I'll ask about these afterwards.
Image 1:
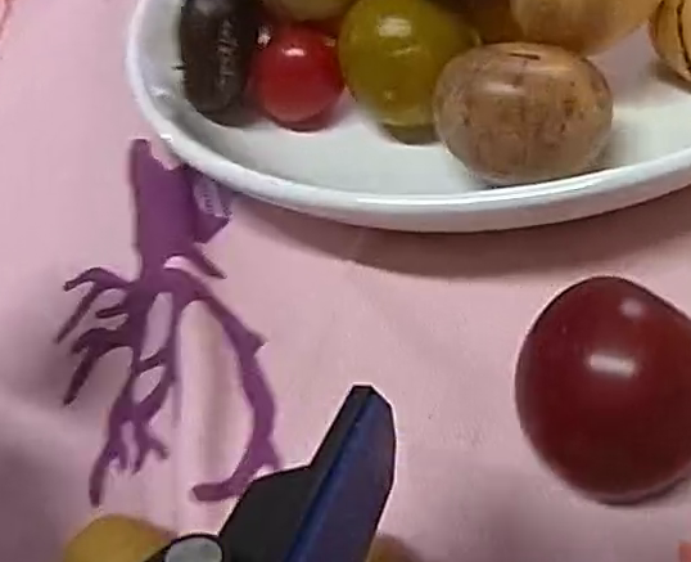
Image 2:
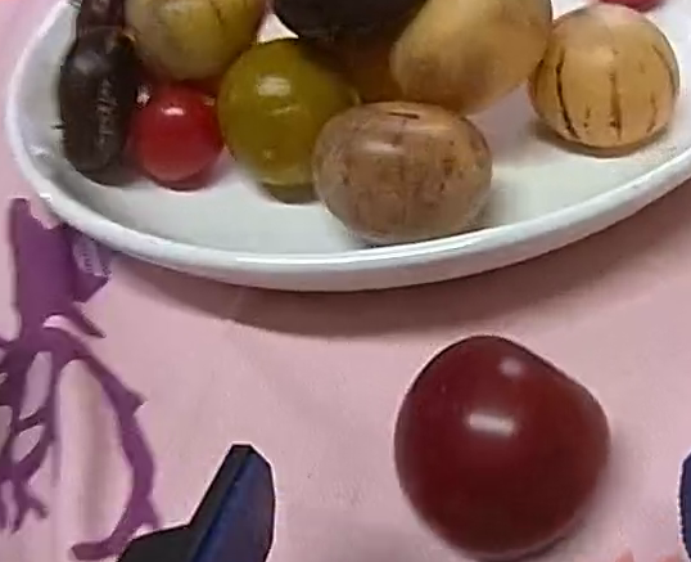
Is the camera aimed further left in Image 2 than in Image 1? No.
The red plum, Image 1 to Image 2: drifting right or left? Left.
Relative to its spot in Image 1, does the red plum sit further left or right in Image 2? Left.
